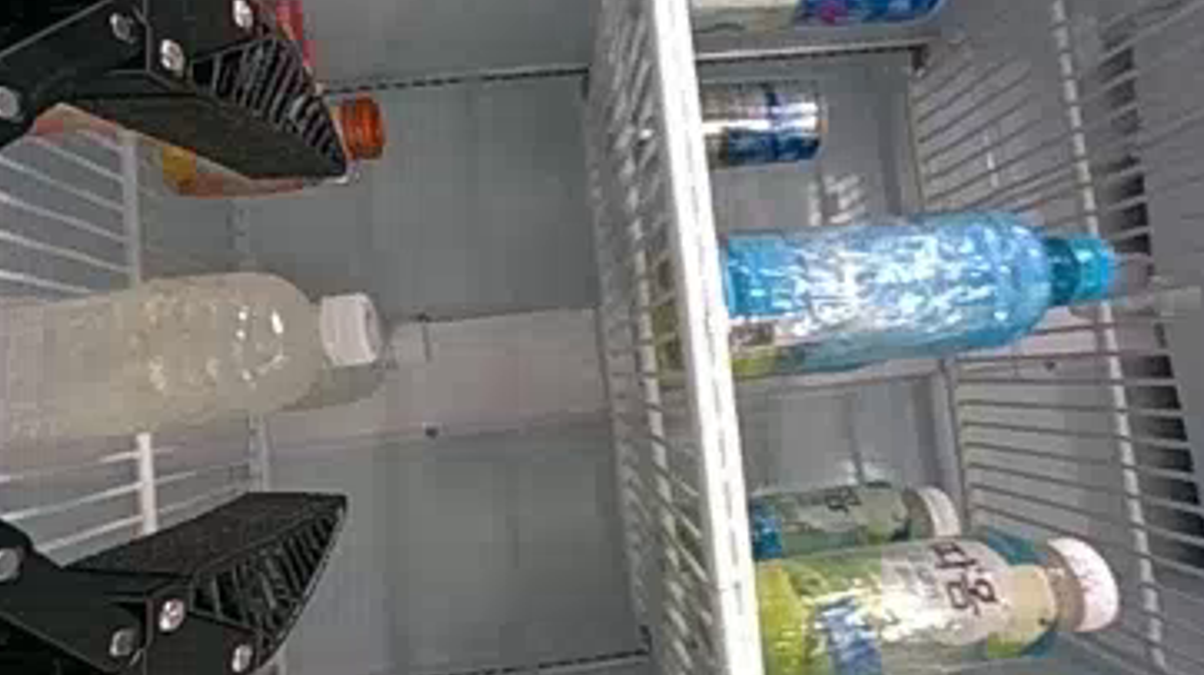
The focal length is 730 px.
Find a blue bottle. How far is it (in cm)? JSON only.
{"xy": [932, 287], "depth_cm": 30.4}
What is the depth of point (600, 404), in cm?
58.4
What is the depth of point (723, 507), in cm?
24.6
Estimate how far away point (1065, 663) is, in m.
0.473
